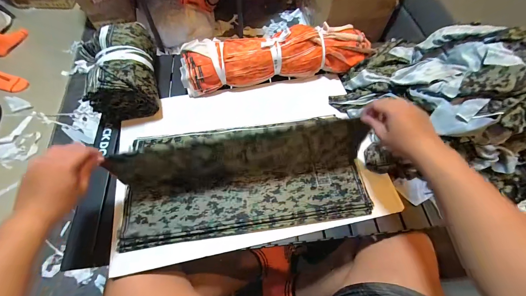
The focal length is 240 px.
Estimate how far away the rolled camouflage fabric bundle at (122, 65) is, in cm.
61.6
